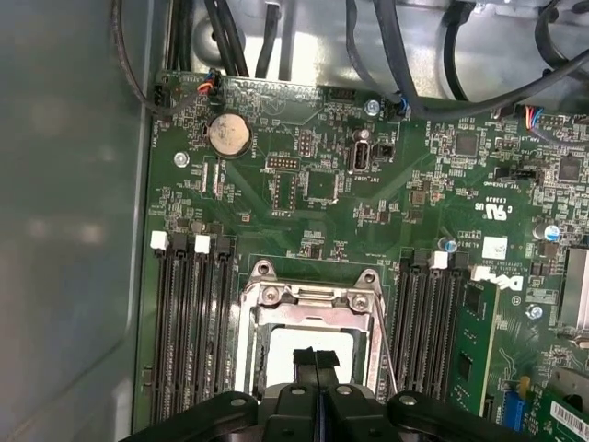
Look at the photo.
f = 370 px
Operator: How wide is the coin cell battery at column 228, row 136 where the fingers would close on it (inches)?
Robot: I'd put it at 0.8 inches.
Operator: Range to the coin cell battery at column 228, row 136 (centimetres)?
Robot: It's 18.2 centimetres away.
